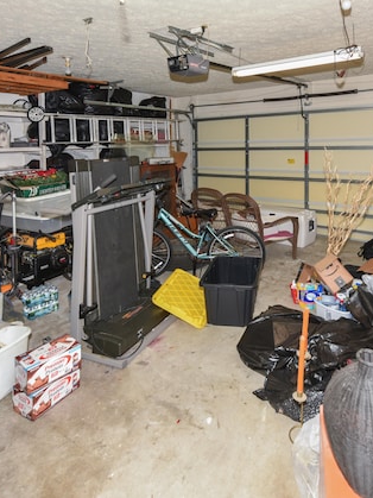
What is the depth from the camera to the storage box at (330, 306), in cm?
323.4
